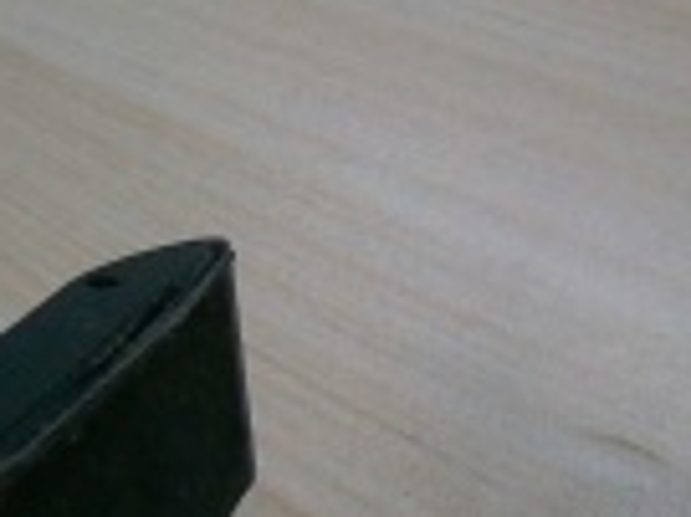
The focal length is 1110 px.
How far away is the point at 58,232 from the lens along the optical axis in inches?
6.86

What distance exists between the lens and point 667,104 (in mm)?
137

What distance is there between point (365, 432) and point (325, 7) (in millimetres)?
72

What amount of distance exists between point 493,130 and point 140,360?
78 millimetres

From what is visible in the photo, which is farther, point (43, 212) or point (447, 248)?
point (43, 212)

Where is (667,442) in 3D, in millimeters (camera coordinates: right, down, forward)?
(34, 20, 116)

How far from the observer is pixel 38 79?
0.195m

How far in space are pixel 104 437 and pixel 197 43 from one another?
11.5 centimetres

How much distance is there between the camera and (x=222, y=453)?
95 mm

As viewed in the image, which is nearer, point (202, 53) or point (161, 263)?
point (161, 263)

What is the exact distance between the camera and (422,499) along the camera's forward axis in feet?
0.416

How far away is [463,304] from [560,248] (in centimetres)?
1.4

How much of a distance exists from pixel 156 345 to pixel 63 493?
0.013 meters

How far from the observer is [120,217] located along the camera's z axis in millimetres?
170

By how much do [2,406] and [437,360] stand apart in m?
0.068

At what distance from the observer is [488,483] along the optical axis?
0.406 ft

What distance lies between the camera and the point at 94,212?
0.174m

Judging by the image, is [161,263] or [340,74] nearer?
[161,263]

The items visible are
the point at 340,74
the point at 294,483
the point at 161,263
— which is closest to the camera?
the point at 161,263

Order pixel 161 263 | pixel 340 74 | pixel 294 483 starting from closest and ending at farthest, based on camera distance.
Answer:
pixel 161 263 < pixel 294 483 < pixel 340 74

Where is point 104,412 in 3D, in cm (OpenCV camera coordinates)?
(-1.5, 1.0, 7.8)

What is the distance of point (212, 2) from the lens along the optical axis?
18.7cm

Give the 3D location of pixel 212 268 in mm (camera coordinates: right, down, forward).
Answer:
(-10, 1, 94)
